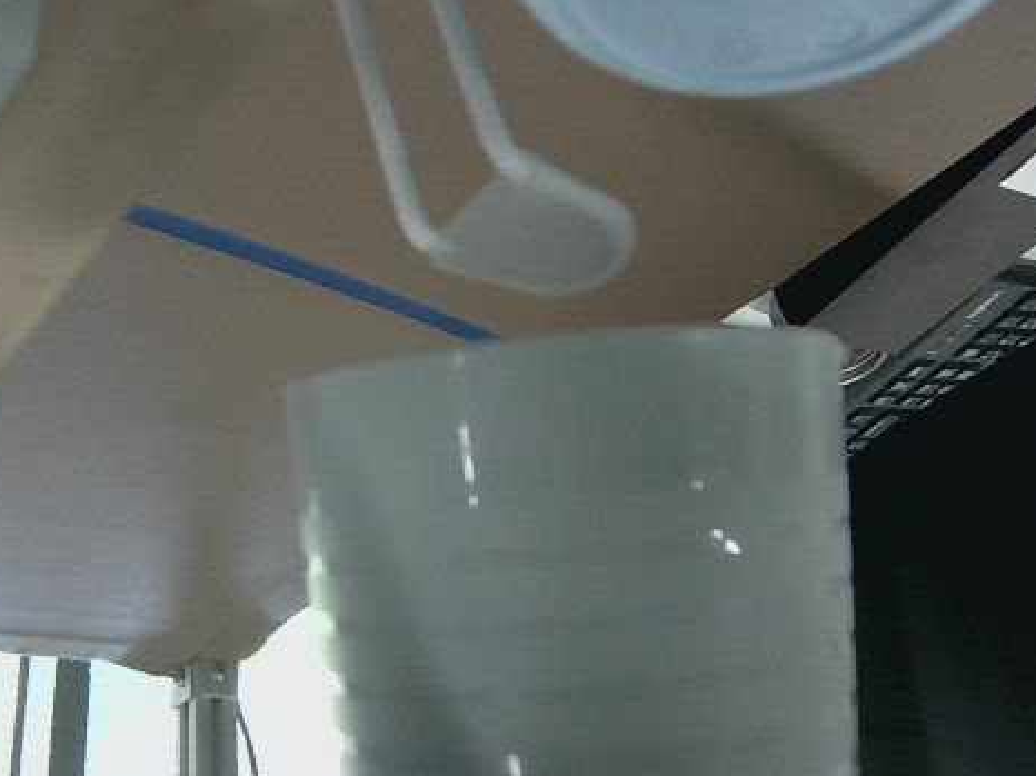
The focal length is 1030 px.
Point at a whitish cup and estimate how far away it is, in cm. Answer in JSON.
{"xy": [568, 565], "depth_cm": 9.5}
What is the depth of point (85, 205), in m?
0.087
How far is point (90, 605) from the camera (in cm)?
58.0
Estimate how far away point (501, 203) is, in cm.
12.7
